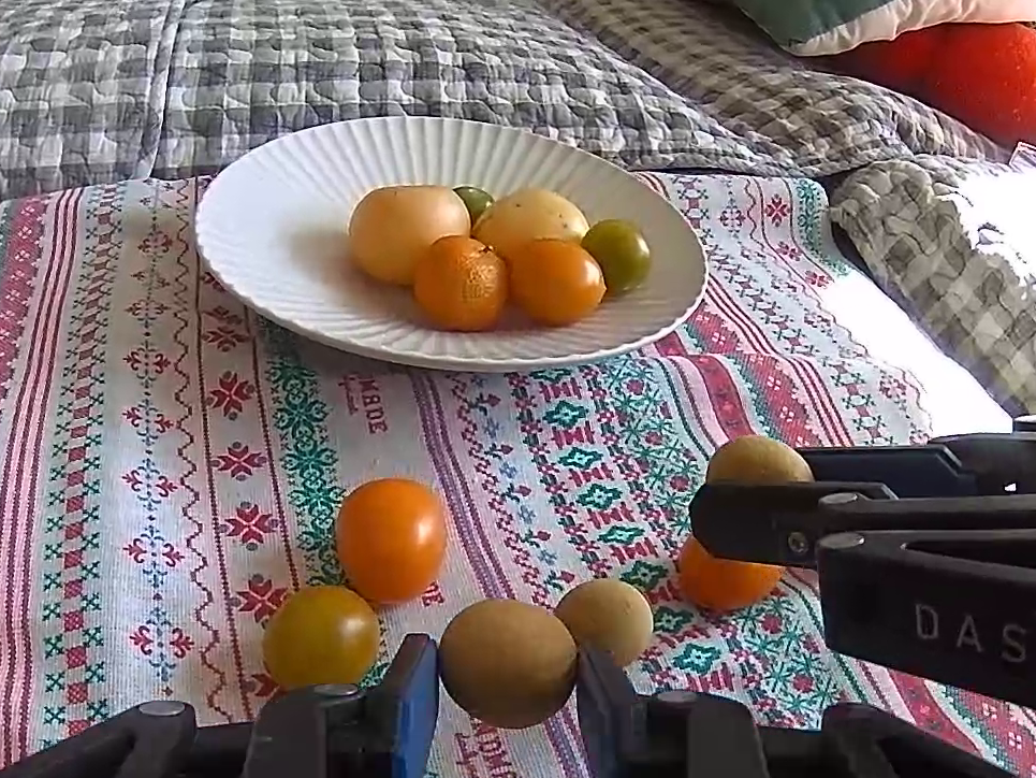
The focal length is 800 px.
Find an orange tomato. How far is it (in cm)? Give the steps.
Position in the image: (389, 520)
Endpoints: (391, 478), (391, 602)
Span in the image = 602 − 478 = 124 px
True span ≈ 3.5 cm
Distance from the camera = focal length × true span / span in the image = 800 × 3.5 / 124 = 22.6 cm
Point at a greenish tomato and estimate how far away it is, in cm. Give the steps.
Position in the image: (323, 632)
Endpoints: (262, 640), (379, 631)
Span in the image = √((379 − 262)² + (640 − 631)²) = 117 px
True span ≈ 3.0 cm
Distance from the camera = focal length × true span / span in the image = 800 × 3.0 / 117 = 20.5 cm
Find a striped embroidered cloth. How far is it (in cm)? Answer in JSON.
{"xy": [1, 481], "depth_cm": 22.5}
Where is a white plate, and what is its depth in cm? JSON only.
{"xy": [275, 215], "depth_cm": 32.4}
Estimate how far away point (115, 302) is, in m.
0.293
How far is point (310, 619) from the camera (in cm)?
19.5
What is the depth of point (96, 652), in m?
0.192
